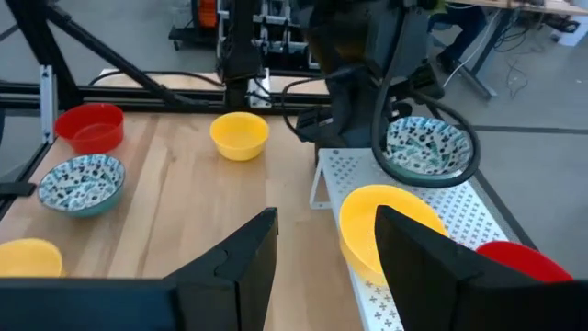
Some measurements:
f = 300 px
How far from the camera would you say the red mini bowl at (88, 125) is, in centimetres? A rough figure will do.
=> Looks like 62cm.
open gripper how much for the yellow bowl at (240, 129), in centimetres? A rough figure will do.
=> roughly 12cm
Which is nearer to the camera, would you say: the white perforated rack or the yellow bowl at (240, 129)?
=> Closer: the white perforated rack
